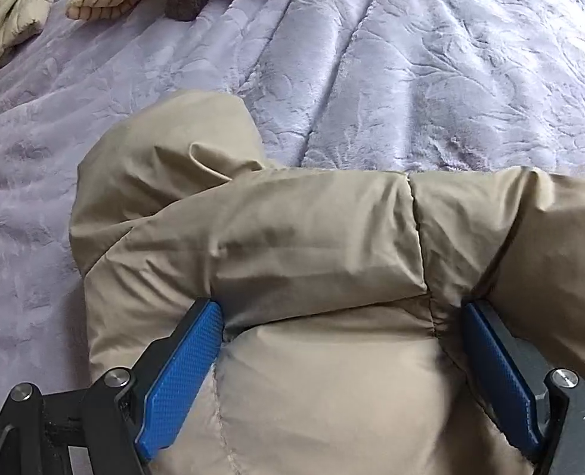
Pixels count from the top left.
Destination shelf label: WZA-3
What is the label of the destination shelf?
The destination shelf is labelled WZA-3.
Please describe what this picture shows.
The picture shows a gripper with two blue-padded fingers positioned at a crumpled khaki fabric item that lies on a pale quilted cover.
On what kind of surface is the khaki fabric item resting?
The khaki fabric item is resting on a pale, soft cover that resembles a bedspread.
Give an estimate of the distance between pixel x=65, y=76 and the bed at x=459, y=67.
47.6cm.
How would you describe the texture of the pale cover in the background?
The pale cover has a quilted, crinkled texture with stitched seams.
